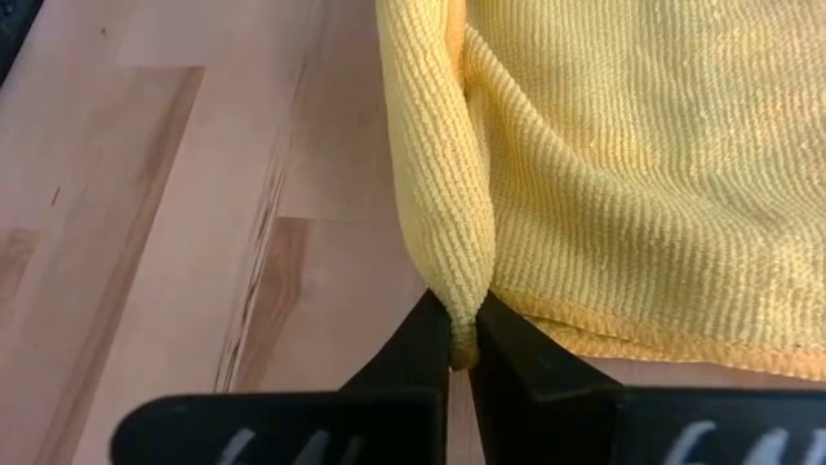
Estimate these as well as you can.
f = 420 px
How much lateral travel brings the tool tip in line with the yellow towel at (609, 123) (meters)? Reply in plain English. Lining my fingers up with the yellow towel at (609, 123) takes a sideways move of 0.041 meters to the right.
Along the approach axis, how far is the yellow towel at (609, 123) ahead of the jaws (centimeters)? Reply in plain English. Along the tool axis, the yellow towel at (609, 123) sits beyond the tool tip by 1.8 centimeters.
